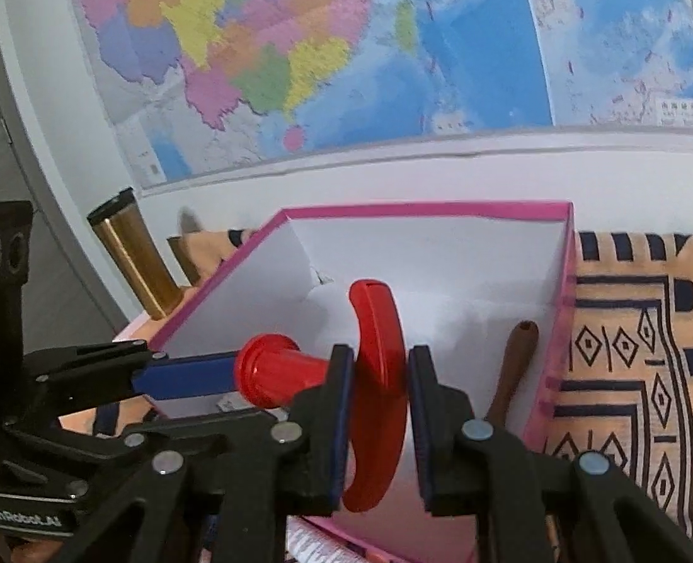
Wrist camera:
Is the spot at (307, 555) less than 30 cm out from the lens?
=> Yes
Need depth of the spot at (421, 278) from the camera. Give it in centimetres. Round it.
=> 36 cm
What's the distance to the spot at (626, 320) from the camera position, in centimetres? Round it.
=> 26 cm
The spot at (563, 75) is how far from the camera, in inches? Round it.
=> 9 in
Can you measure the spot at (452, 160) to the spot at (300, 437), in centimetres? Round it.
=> 30 cm
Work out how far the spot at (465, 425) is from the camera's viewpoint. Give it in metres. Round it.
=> 0.08 m
